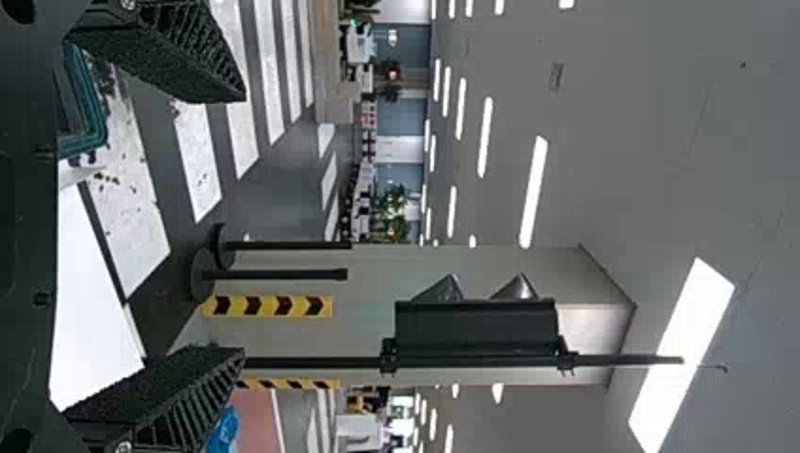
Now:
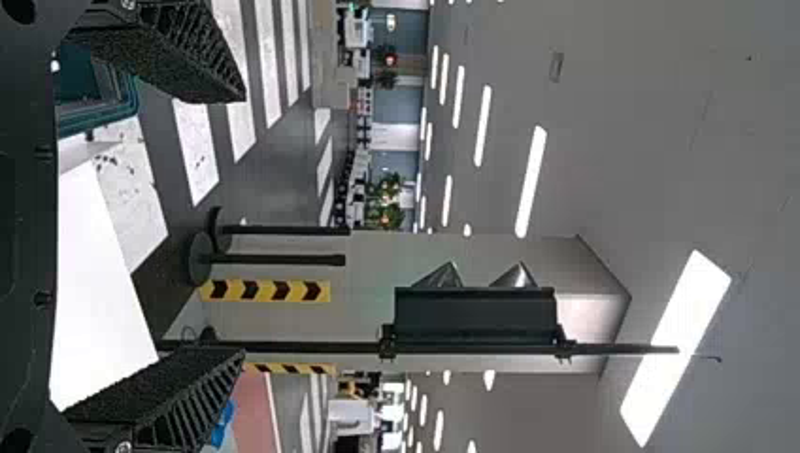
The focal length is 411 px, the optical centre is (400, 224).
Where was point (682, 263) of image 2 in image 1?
[685, 270]
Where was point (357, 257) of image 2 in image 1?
[359, 271]
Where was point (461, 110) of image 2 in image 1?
[463, 122]
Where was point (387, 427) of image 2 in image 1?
[397, 442]
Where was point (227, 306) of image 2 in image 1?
[230, 322]
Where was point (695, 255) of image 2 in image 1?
[697, 263]
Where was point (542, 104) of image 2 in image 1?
[543, 114]
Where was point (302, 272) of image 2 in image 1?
[305, 287]
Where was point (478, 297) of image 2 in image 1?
[478, 309]
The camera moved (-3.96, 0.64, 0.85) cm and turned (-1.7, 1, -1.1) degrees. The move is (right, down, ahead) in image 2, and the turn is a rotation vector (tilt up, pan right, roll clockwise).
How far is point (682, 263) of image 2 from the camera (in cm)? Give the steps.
In image 1: (685, 270)
Lens distortion: small
Corrected for the turn = (685, 270) rotated by (1.7, -1, 1.1) degrees = (673, 263)
Shift in x = 673 - 682 = -9 px, too small to triangulate
Estimated depth ~ 215.9 cm
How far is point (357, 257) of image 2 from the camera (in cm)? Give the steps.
In image 1: (359, 271)
Lens distortion: small
Corrected for the turn = (359, 271) rotated by (1.7, -1, 1.1) degrees = (351, 258)
Shift in x = 351 - 357 = -6 px, too small to triangulate
Estimated depth ~ 288.6 cm
